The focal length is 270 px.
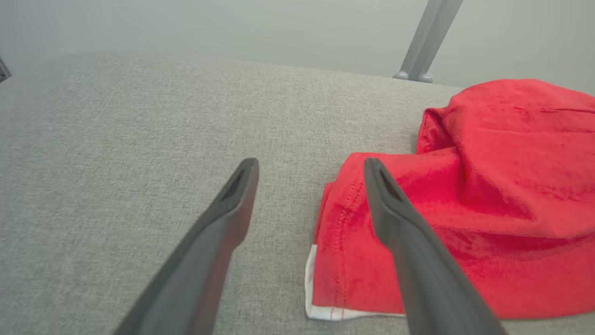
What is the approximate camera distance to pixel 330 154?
214 millimetres

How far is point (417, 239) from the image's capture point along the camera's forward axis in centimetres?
7.1

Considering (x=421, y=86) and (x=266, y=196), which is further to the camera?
(x=421, y=86)

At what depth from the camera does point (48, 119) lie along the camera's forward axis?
0.697 feet

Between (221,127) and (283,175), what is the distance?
7.2 centimetres

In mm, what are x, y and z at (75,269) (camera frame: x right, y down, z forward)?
(-117, 54, 139)

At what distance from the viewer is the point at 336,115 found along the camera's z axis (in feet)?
0.832

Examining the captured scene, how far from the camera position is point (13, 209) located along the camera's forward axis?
0.158 metres

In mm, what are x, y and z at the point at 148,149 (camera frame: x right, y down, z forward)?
(-112, -14, 198)

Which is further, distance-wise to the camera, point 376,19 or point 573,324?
point 376,19

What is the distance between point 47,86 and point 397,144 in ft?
1.110

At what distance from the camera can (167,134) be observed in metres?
0.209

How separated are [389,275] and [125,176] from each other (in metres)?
0.179

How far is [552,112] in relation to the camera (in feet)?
0.610

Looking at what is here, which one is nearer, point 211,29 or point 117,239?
point 117,239

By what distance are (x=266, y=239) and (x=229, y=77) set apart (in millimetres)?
192

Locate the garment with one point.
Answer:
(498, 193)

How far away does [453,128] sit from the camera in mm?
198
